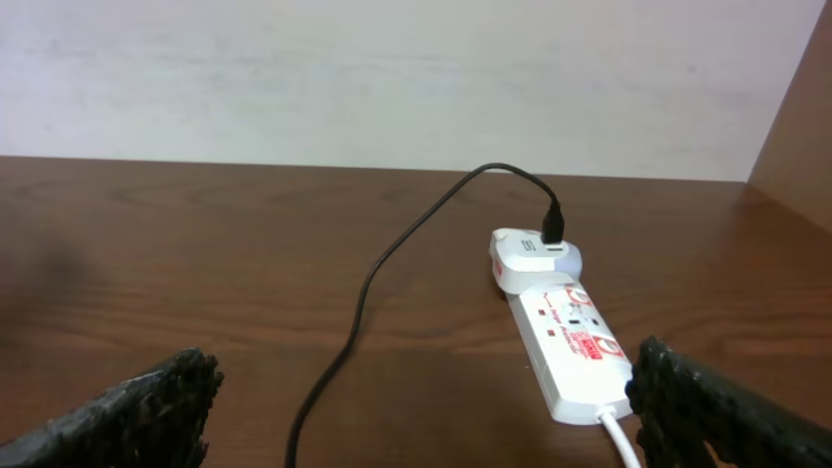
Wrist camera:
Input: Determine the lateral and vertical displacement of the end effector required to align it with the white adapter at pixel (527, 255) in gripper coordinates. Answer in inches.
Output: Right 3.6 inches; down 3.4 inches
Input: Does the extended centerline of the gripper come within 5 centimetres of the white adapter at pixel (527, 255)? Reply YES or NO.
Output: NO
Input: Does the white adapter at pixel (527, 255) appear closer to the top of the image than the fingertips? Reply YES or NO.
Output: YES
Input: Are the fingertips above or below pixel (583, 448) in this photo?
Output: Above
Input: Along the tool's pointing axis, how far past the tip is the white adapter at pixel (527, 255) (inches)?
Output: Roughly 9.1 inches
